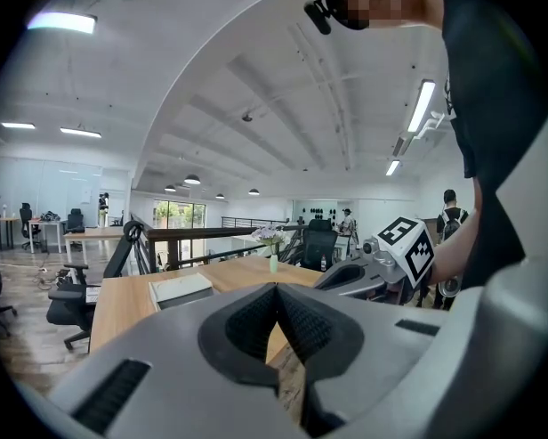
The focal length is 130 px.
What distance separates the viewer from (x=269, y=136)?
3.743 metres

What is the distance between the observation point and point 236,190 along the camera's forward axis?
21.615 ft

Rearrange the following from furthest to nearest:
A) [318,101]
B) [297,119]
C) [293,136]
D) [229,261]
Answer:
[293,136] > [297,119] > [318,101] > [229,261]

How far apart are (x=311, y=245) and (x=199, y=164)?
5.154 metres

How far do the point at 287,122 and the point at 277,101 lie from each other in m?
0.628

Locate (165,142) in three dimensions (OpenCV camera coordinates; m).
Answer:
(-3.547, -2.463, 3.305)

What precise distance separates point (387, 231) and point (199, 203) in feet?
22.825

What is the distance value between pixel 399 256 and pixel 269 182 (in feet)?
21.383

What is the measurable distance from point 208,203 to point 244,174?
2.209 meters

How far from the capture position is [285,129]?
3.308 metres

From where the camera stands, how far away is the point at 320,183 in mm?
5624

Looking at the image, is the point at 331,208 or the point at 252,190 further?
the point at 252,190

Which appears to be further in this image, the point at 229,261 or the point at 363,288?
the point at 229,261

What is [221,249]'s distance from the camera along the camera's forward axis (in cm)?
572.6

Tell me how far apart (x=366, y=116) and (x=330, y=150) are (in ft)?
6.084

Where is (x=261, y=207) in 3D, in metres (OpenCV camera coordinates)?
(-0.619, -0.598, 6.396)

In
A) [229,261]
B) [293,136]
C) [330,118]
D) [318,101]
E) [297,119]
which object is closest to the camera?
[229,261]

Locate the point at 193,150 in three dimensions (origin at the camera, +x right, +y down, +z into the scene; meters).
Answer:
(-2.853, -2.410, 4.041)

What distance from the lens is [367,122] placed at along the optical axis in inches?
94.12

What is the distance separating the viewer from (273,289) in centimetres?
9.8

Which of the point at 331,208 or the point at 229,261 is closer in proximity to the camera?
the point at 229,261

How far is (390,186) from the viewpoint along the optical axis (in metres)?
4.317

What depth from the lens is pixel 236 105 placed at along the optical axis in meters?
2.487
